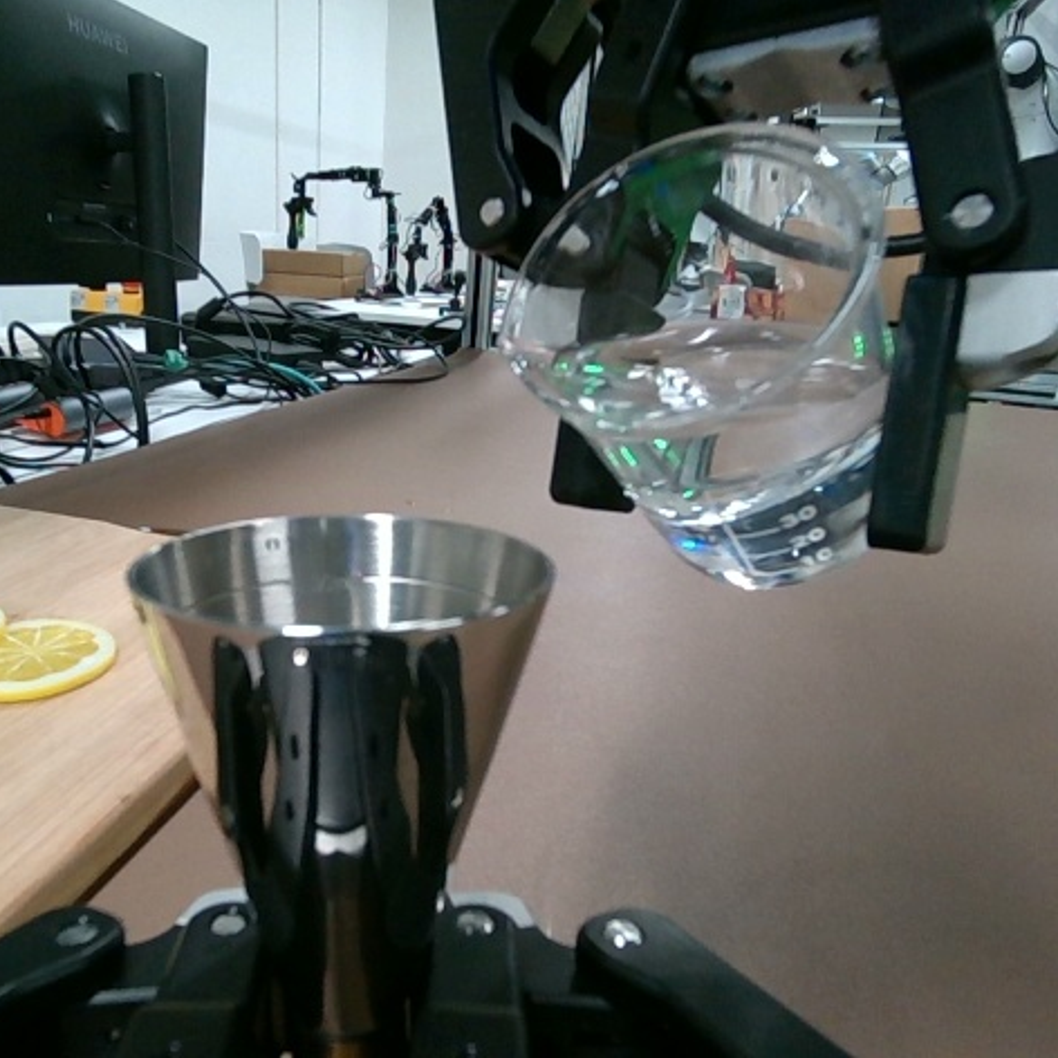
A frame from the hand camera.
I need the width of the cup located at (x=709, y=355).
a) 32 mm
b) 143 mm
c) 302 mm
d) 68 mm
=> d
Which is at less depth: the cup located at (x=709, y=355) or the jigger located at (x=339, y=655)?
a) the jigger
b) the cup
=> a
